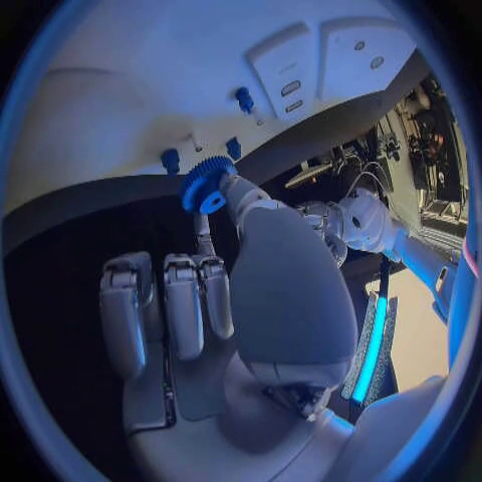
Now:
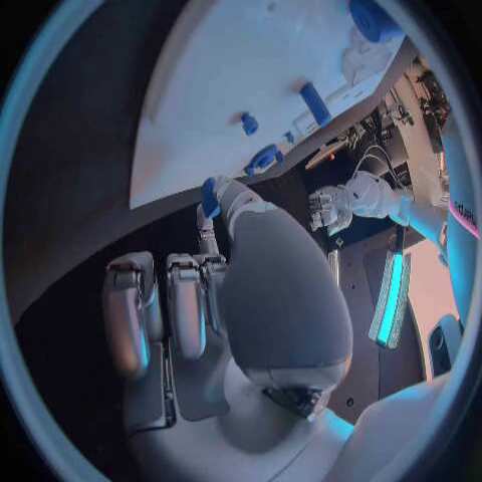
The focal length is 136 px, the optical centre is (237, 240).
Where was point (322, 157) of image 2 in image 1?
[303, 178]
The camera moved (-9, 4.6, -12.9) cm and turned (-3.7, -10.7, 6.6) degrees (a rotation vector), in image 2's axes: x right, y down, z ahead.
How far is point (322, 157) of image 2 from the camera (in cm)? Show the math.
Same point in image 1: (303, 178)
Lens distortion: too large to triangulate
Estimated depth ≈ 129.6 cm
